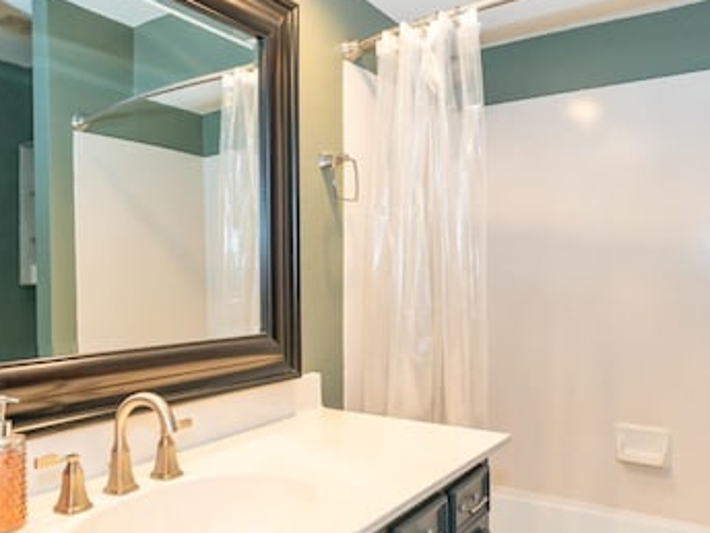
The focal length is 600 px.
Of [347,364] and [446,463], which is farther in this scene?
[347,364]

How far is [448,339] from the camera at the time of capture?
182 centimetres

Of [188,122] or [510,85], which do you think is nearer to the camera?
[188,122]

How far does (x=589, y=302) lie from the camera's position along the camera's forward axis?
2343 millimetres

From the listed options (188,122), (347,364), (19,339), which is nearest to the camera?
(19,339)

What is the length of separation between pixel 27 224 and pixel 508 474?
2.06m

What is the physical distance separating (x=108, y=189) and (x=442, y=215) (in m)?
0.95

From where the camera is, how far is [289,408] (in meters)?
1.67

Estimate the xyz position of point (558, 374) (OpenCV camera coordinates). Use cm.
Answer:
(81, 44, 239)

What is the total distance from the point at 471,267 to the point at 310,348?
54 centimetres

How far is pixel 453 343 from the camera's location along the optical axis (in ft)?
5.96

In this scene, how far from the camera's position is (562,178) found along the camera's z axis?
2.41 metres

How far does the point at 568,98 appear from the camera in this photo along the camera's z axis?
7.84 ft

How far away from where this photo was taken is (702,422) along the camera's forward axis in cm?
213

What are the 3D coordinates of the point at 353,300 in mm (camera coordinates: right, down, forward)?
(-4, 115, 1945)

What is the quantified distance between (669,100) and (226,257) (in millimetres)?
1696

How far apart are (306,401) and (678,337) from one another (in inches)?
54.9

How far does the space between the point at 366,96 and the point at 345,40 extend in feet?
0.60

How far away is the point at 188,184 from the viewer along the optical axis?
5.03ft

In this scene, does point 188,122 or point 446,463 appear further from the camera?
point 188,122

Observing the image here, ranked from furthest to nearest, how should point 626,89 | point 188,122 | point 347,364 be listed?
point 626,89 > point 347,364 > point 188,122

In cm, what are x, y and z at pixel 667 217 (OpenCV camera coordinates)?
(114, -17, 220)

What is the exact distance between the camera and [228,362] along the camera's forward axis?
4.84 ft
